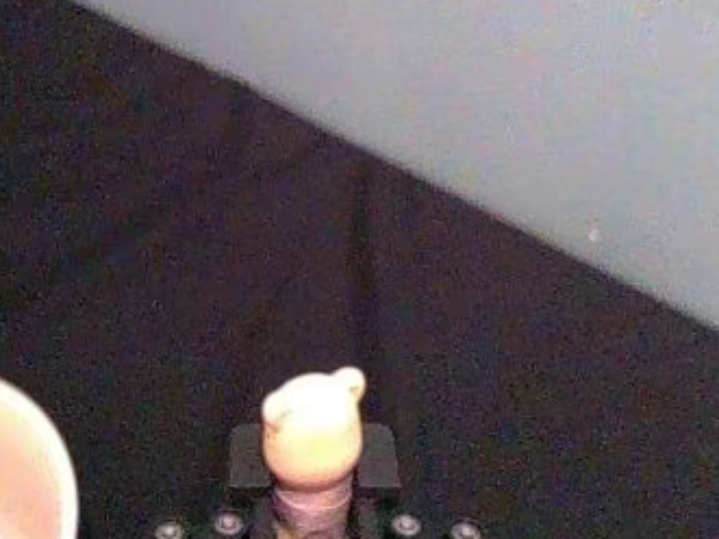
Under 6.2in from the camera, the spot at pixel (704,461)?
nope
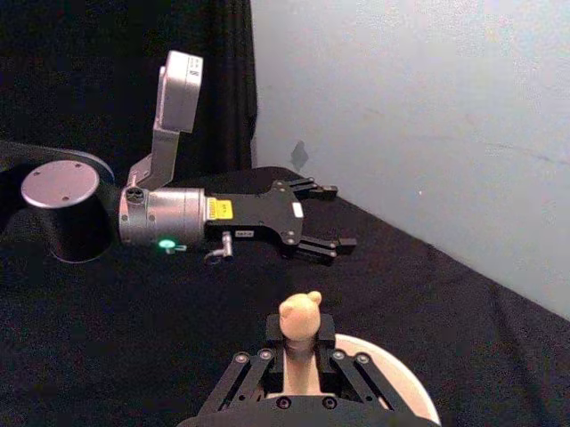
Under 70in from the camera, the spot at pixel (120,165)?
yep
